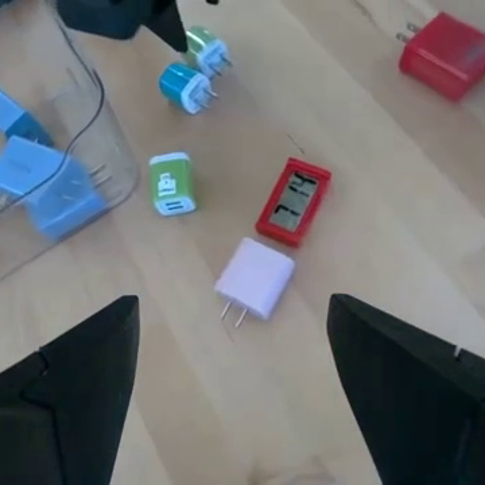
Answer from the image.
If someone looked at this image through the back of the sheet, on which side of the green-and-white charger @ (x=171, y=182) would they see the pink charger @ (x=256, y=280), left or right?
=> left
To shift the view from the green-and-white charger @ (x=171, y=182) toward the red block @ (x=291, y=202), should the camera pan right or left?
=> right
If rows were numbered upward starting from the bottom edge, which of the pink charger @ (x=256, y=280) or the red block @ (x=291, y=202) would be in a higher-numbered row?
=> the red block
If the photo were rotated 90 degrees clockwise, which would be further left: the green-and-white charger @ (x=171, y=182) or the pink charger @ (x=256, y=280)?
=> the pink charger
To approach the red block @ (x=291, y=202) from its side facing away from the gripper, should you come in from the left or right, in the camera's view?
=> right
